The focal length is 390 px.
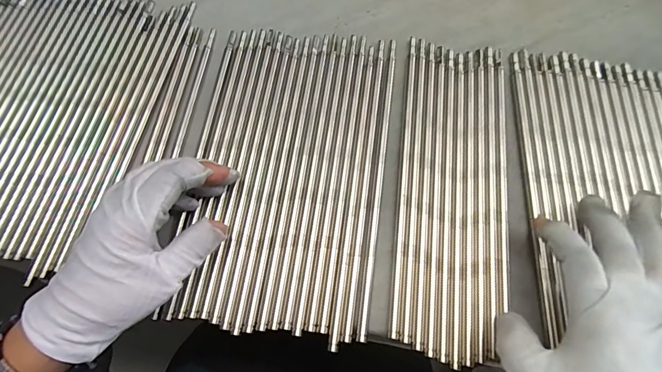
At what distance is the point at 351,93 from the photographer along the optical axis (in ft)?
1.037

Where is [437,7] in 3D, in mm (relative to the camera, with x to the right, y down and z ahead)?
(94, -158, 346)

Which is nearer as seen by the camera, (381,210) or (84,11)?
(381,210)

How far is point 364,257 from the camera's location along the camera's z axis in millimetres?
269

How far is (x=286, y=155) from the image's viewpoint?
0.298 m

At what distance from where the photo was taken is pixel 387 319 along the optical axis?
25.7cm

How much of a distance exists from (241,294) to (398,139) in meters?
0.160

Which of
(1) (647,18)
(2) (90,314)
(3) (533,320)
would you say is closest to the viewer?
(2) (90,314)

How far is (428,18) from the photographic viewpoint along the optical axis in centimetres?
34.0

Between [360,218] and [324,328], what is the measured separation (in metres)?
0.078

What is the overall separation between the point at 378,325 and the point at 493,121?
0.577 feet

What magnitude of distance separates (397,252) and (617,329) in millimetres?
125

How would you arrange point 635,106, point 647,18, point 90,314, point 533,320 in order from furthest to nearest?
1. point 647,18
2. point 635,106
3. point 533,320
4. point 90,314

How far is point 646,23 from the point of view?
337 millimetres

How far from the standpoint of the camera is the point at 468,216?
27.6 centimetres

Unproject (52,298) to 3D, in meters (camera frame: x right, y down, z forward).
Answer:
(-0.155, 0.063, 0.218)

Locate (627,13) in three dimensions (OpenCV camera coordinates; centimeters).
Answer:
(25.7, -15.0, 34.0)

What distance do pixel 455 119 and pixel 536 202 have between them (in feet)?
0.277

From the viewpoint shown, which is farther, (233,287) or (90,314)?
(233,287)

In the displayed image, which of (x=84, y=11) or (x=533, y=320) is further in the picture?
(x=84, y=11)

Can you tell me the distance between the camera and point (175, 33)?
344 mm

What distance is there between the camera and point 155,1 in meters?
0.359

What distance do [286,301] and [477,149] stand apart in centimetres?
17.8
